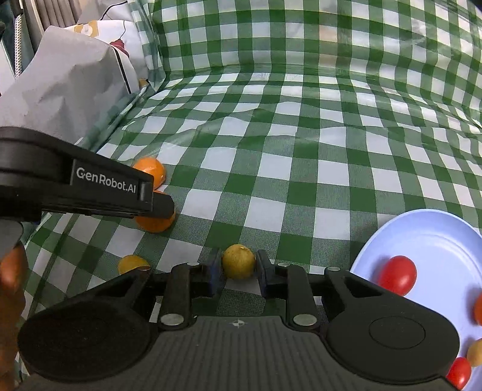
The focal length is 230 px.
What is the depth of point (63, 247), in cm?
18.8
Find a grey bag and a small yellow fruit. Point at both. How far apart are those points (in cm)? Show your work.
Grey bag: at (66, 90), depth: about 23.3 cm
Small yellow fruit: at (238, 261), depth: about 13.0 cm
Gap across the image: about 33.0 cm
Depth gap = 23.3 - 13.0 = 10.3 cm
Total distance = sqrt(gap across the image^2 + depth gap^2) = sqrt(33.0^2 + 10.3^2) = 34.6 cm
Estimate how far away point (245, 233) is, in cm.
19.4
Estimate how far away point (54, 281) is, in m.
0.163
